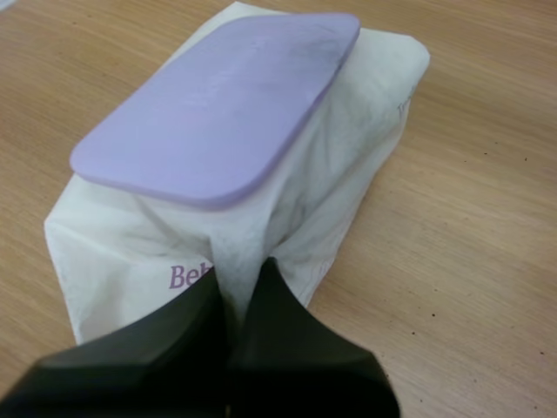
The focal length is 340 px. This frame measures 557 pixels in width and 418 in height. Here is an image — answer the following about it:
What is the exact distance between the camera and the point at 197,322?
0.077 m

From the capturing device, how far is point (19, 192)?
191 millimetres

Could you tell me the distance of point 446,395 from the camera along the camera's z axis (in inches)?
5.89

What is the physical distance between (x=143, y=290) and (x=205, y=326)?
52mm

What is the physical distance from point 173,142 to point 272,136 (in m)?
0.030

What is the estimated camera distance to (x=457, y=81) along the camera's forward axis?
9.27 inches

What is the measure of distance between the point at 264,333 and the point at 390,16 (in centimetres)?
28.4

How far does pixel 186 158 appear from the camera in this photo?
9.7 cm

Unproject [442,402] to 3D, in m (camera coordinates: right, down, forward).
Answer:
(0.070, 0.086, 0.148)

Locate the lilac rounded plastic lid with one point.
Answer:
[222, 97]

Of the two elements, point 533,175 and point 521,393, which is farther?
point 533,175

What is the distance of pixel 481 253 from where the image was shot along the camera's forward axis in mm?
179

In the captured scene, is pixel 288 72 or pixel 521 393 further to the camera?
pixel 521 393

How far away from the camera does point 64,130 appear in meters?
0.212

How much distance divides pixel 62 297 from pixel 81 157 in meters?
0.095

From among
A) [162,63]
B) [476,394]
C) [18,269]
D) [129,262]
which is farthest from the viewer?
[162,63]

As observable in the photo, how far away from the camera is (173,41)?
0.254 metres

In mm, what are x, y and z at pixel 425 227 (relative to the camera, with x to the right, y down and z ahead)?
(77, 11, 186)
